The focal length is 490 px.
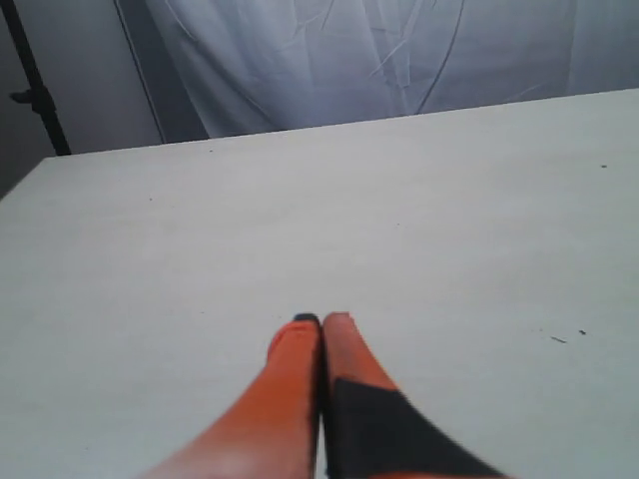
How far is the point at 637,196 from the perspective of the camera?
45.1cm

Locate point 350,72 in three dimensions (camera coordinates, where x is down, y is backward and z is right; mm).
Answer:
(-232, -786, 53)

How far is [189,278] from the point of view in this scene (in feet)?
1.43

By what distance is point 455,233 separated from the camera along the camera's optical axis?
0.44m

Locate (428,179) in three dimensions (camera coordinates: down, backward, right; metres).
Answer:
(-0.041, -0.526, 0.119)

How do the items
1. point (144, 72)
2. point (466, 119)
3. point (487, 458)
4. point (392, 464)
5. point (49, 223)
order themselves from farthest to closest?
1. point (144, 72)
2. point (466, 119)
3. point (49, 223)
4. point (487, 458)
5. point (392, 464)

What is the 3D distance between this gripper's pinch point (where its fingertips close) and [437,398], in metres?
0.21

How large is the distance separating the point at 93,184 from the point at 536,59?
666mm

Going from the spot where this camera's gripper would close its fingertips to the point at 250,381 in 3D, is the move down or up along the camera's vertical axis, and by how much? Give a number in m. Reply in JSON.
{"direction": "down", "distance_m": 0.079}

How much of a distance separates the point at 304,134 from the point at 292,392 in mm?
610

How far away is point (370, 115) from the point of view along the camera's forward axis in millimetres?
823

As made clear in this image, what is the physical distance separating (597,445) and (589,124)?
0.43m

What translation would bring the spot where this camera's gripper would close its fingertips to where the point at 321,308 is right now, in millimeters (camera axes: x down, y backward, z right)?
(39, -262, 1)

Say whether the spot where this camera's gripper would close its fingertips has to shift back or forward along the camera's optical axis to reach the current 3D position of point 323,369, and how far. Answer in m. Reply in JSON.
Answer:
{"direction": "back", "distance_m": 0.019}

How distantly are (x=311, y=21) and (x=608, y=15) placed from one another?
0.44m

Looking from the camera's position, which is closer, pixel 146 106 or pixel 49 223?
pixel 49 223

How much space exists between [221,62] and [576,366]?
71.4cm

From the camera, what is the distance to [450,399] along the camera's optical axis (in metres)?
0.30

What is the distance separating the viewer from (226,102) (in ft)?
2.94

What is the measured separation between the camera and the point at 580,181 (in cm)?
48.4

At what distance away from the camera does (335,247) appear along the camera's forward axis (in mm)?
444

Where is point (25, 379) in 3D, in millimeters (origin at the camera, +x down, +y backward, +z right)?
(118, -361, -213)

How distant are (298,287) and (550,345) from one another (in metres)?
0.19

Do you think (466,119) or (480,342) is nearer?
(480,342)

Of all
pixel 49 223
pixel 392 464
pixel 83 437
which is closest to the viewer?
pixel 392 464

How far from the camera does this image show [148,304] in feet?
1.36
